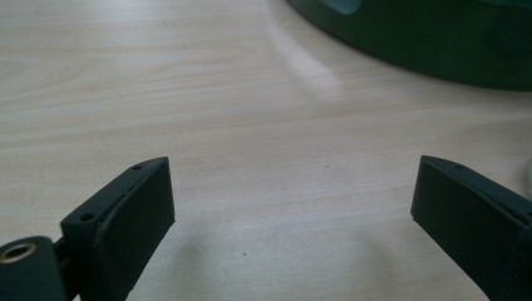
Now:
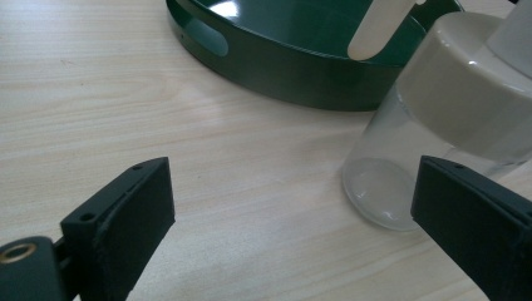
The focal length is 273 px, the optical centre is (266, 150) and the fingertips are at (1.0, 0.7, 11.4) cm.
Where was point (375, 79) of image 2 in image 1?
out of view
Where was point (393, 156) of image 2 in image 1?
out of view
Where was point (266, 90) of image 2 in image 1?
[402, 60]
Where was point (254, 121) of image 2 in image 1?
[387, 98]
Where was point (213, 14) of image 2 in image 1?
out of view
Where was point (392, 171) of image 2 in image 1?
out of view
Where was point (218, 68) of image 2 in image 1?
[339, 31]
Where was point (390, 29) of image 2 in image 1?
out of view
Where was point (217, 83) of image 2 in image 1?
[336, 49]
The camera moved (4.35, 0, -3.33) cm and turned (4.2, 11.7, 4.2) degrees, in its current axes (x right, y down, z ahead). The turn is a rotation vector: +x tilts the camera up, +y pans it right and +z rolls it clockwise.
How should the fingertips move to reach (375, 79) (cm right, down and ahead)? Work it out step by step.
Match in image 1: out of view, so can't triangulate
Estimated depth ≈ 19.6 cm
Right of the camera = (x - centre x) · depth / focal length = (375 - 266) · 19.6 / 273 = 7.8 cm
Down from the camera = (y - centre y) · depth / focal length = (79 - 150) · 19.6 / 273 = -5.1 cm
Offset = (right, down, depth) - fingertips = (7.8, -5.1, 19.6) - (1.0, 0.7, 11.4) = (6.8, -5.8, 8.2) cm
Between the fingers? no
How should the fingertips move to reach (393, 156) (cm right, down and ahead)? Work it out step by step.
Match in image 1: out of view, so can't triangulate
Estimated depth ≈ 12.9 cm
Right of the camera = (x - centre x) · depth / focal length = (393 - 266) · 12.9 / 273 = 6.0 cm
Down from the camera = (y - centre y) · depth / focal length = (156 - 150) · 12.9 / 273 = 0.3 cm
Offset = (right, down, depth) - fingertips = (6.0, 0.3, 12.9) - (1.0, 0.7, 11.4) = (5.0, -0.4, 1.5) cm
Between the fingers? no
